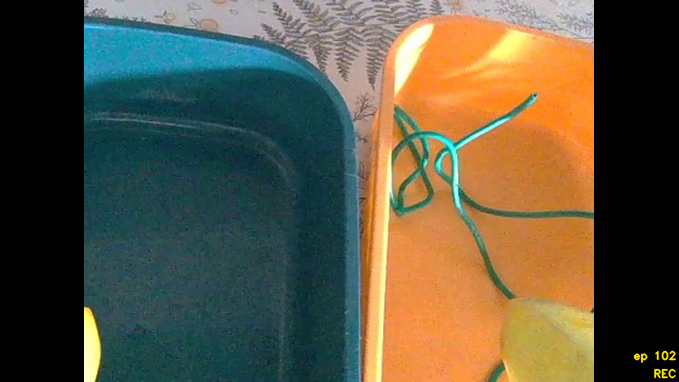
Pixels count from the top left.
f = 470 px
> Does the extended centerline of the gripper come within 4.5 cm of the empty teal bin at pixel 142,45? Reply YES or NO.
NO
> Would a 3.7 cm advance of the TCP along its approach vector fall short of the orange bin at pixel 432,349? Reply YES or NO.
YES
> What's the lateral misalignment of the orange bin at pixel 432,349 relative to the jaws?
right: 6.5 cm
